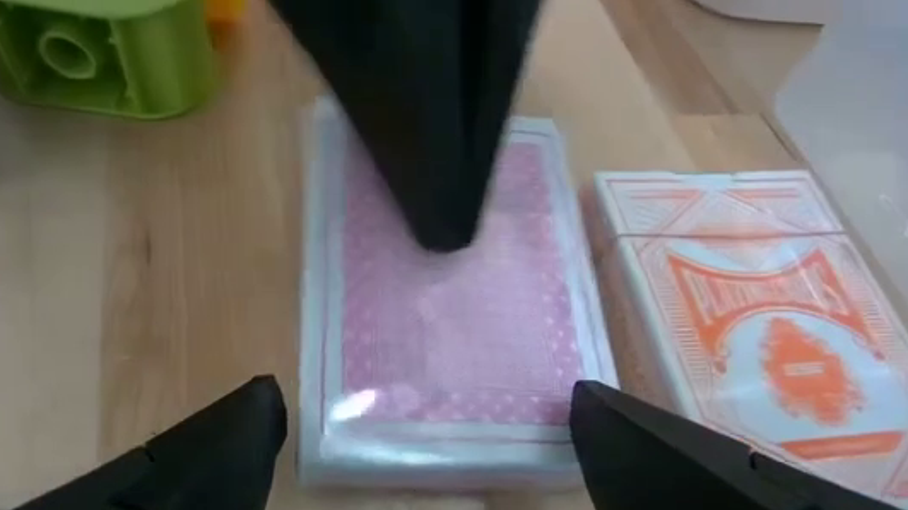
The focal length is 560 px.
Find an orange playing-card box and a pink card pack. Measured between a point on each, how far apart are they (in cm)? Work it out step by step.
Orange playing-card box: at (775, 344), depth ≈ 12.2 cm
Pink card pack: at (455, 338), depth ≈ 11.0 cm
Gap in the image plane ≈ 7.3 cm
Depth gap = 12.2 - 11.0 = 1.2 cm
Straight-line distance = √(gap in the image plane² + depth gap²) = √(7.3² + 1.2²) = 7.4 cm
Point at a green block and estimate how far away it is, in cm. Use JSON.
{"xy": [106, 55], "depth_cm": 14.1}
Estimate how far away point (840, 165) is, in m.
0.173
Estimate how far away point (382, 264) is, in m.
0.115
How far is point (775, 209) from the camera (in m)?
0.142
